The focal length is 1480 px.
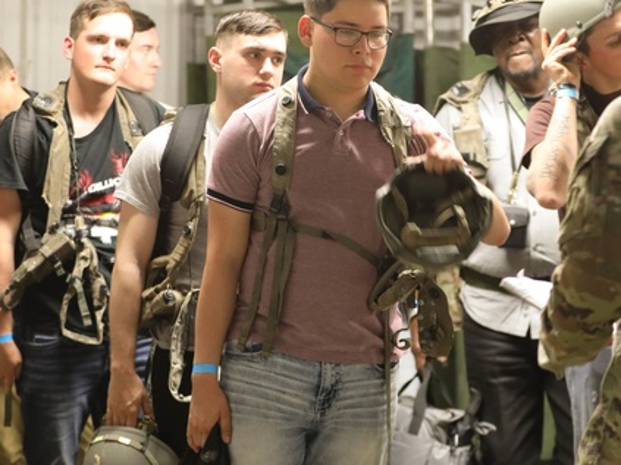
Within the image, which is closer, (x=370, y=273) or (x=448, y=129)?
(x=370, y=273)

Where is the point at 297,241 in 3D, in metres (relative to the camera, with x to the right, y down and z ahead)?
(-0.03, 0.02, 3.18)

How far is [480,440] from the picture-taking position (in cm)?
471

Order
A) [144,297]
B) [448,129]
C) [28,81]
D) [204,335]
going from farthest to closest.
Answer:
[28,81] > [448,129] > [144,297] > [204,335]

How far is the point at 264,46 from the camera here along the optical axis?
3.79 metres

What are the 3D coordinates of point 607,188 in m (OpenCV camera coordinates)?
(0.48, -0.07, 2.37)

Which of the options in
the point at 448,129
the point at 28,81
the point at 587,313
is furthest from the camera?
the point at 28,81

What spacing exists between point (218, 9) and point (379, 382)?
454cm

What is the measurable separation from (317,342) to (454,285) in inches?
80.7

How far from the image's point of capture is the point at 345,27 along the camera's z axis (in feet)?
10.4

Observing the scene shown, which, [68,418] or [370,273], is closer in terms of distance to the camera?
[370,273]

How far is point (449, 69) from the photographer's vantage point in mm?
7296

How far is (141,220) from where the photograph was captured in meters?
3.81

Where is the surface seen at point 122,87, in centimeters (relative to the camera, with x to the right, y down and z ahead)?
(-62, -48, 490)

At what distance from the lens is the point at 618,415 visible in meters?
2.45

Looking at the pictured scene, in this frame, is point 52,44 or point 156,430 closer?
point 156,430

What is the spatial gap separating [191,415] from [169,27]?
5064mm

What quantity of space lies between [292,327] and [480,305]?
1.55 meters

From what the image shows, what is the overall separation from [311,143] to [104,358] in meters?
1.42

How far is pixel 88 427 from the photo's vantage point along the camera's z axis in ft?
15.1

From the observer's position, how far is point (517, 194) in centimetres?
464

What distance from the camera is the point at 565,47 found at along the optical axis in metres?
3.64

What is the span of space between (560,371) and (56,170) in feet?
6.96
